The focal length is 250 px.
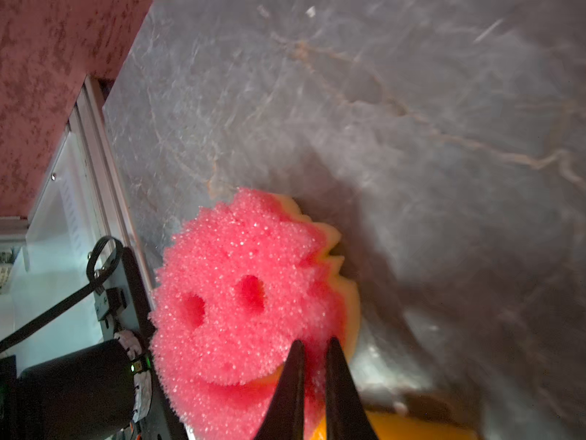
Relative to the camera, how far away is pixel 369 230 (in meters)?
0.11

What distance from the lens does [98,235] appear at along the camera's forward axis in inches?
10.96

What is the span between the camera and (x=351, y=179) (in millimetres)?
119

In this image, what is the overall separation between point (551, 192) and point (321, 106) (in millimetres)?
101

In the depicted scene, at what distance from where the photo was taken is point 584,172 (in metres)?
0.07

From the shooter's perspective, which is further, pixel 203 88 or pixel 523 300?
pixel 203 88

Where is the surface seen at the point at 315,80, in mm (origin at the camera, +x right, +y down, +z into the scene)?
(12, -70, 131)

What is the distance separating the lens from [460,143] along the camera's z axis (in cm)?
9.3

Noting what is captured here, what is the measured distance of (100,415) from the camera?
6.83 inches

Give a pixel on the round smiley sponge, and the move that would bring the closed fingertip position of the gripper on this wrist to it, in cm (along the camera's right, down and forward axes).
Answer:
[244, 290], offset (-2.6, -1.9, 1.6)

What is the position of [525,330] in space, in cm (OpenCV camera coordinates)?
(8.2, 3.7, 8.2)

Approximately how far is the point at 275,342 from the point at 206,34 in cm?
20.0

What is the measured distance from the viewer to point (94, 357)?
191mm

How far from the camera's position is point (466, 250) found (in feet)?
0.30

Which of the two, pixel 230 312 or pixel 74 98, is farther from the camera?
pixel 74 98

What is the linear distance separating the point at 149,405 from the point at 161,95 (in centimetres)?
22.7

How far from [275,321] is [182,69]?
0.20 metres

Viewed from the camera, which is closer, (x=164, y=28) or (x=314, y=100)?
(x=314, y=100)
